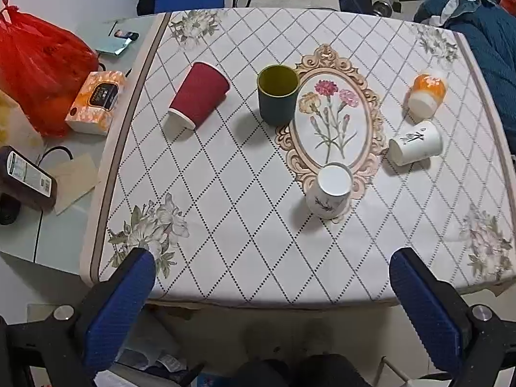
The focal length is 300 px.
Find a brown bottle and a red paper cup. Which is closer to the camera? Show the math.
Brown bottle: pixel (22, 177), depth: about 39.4 cm
Red paper cup: pixel (199, 95), depth: about 51.7 cm
Depths: 39.4 < 51.7
Closer: brown bottle
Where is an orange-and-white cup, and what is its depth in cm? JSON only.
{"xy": [427, 94], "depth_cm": 52.4}
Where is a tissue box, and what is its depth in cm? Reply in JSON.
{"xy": [98, 101], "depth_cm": 53.0}
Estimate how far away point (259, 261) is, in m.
0.458
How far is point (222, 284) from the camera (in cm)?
44.0
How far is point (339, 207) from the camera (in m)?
0.445
